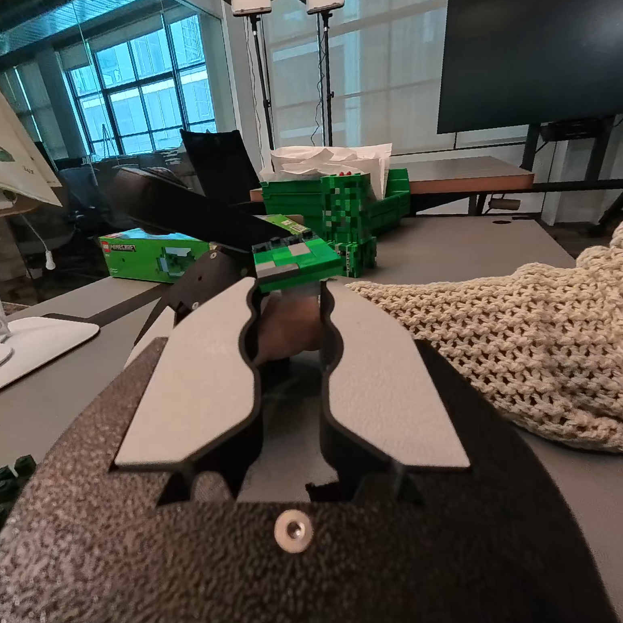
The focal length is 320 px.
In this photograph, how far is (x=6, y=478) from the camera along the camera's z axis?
0.20m

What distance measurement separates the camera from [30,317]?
43.1cm

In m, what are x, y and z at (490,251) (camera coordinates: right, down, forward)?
(0.298, -0.103, 0.564)

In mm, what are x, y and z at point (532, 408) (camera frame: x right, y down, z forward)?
(134, 58, 209)

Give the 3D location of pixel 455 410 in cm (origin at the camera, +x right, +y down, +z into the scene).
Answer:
(3.2, 2.2, 7.6)

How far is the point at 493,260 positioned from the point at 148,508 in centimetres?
57.4

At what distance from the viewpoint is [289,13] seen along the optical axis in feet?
12.06

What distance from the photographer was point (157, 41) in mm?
4164

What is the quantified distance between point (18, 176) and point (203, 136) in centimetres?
126.9

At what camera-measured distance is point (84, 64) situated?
4.46 meters

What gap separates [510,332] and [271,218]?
1.627 feet

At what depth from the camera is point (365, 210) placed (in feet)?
1.58

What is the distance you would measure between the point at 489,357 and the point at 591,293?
0.07 m

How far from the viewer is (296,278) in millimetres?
122

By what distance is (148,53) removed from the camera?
426.3 centimetres

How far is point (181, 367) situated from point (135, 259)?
1.794 feet

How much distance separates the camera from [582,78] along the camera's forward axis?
2168 millimetres

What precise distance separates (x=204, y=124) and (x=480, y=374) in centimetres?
527.4
